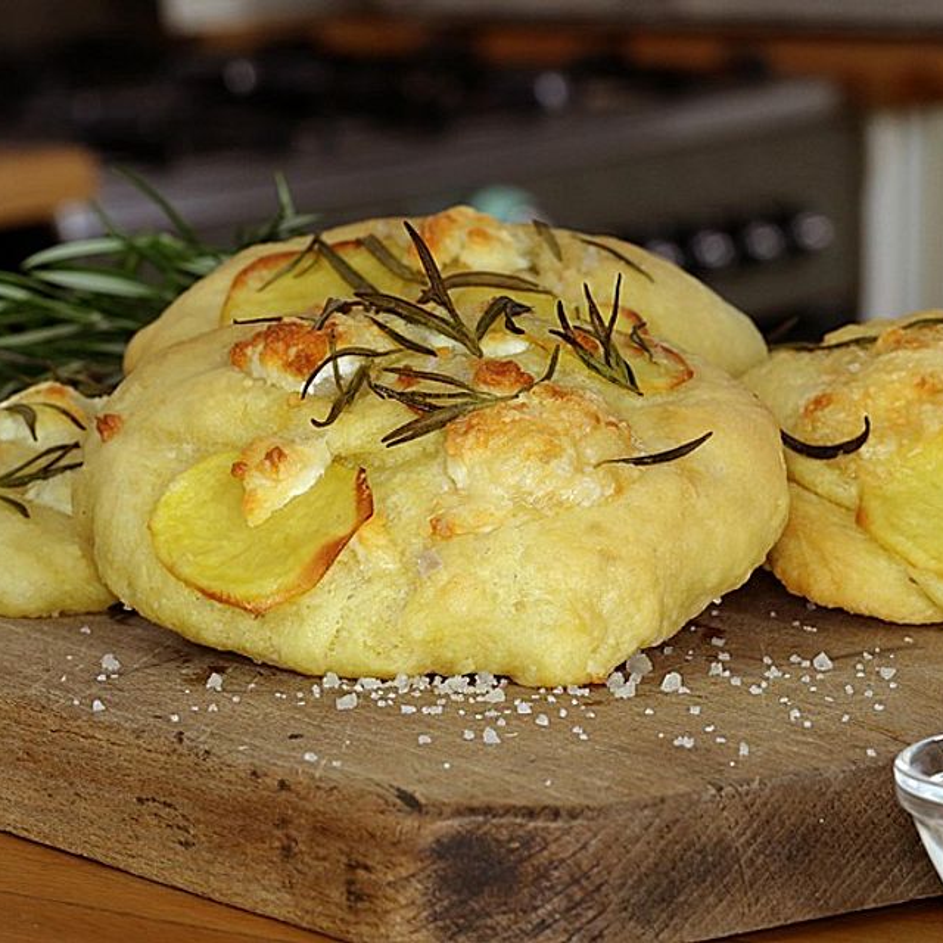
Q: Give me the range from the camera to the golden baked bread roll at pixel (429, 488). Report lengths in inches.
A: Estimated at 23.5 in.
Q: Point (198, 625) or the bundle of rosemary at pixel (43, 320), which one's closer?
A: Point (198, 625) is closer.
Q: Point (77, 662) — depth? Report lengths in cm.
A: 60.6 cm or so.
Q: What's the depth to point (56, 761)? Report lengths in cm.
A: Maybe 58.2 cm.
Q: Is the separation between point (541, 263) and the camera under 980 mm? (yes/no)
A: yes
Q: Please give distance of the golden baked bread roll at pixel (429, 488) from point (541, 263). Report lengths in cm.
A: Straight line: 9.4 cm.
